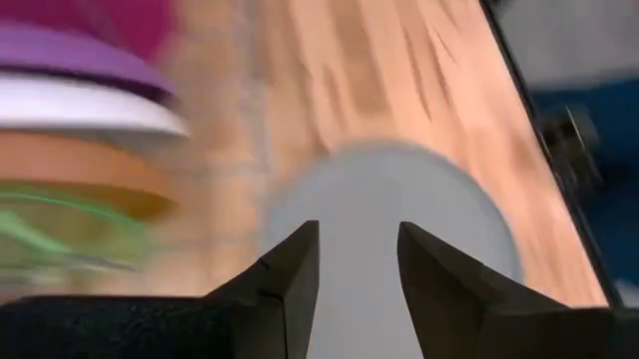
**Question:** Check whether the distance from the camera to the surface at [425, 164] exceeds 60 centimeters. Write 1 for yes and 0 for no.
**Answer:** 0

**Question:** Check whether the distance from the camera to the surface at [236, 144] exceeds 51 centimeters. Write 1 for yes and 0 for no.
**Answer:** 0

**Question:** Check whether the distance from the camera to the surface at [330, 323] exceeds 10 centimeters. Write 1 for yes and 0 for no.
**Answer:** 1

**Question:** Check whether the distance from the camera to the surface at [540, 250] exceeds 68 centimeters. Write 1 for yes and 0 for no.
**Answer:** 0

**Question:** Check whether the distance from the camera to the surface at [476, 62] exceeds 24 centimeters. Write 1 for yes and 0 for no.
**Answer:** 1

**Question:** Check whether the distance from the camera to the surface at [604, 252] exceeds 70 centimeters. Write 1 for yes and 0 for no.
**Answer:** 0

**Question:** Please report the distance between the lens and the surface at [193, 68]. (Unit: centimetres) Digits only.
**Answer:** 38.8

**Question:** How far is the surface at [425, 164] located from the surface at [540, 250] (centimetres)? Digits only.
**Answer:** 15.8

